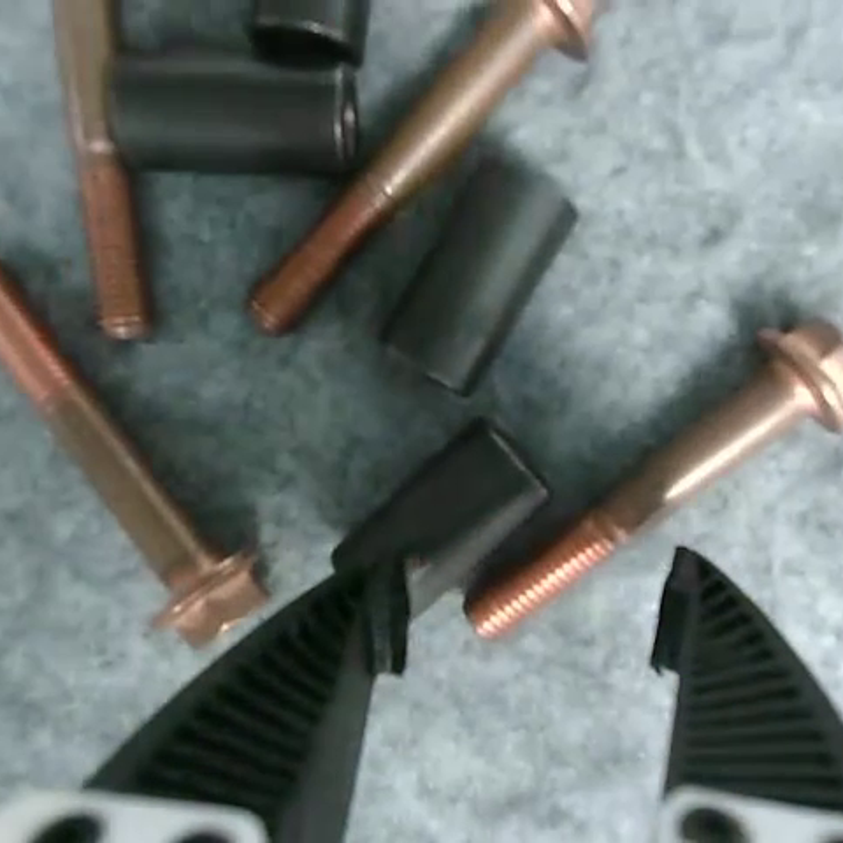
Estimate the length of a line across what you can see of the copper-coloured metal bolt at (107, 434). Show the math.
Physical span ≈ 7.1 cm
Opposite edges: (1, 263), (227, 628)
Span in pixels = √((227 − 1)² + (628 − 263)²) = 429 px
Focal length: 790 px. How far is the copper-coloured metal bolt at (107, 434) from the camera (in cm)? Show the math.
Depth = focal length × physical span / span in pixels = 790 × 7.1 / 429 = 13.1 cm
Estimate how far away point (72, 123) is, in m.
0.124
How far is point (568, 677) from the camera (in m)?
0.137
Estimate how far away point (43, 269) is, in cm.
13.3
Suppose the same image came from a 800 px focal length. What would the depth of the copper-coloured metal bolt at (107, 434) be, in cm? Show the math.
Depth = focal length × physical span / span in pixels = 800 × 7.1 / 429 = 13.2 cm
